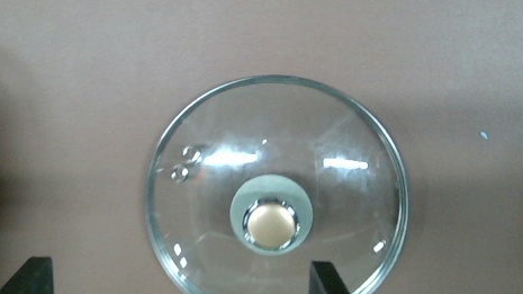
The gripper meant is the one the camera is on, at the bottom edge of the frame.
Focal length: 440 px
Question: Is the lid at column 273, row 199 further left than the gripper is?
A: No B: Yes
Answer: A

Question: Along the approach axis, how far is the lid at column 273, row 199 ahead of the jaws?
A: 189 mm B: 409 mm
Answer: A

